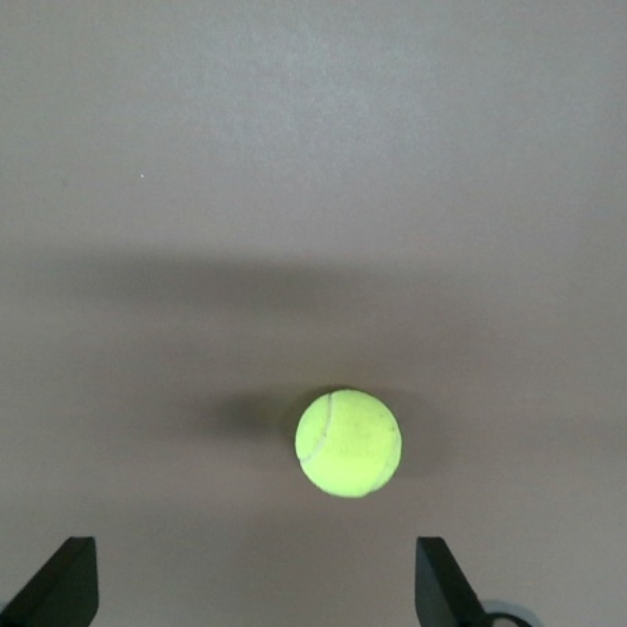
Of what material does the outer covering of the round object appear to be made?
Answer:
Fuzzy felt
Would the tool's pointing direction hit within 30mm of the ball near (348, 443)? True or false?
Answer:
false
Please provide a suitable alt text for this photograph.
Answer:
A bright yellow-green tennis ball rests on a plain grey surface between two dark gripper fingers at the lower edge.
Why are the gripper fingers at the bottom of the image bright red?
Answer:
The gripper fingers are not bright red; they are black.
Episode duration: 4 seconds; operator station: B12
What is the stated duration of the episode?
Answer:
4 seconds
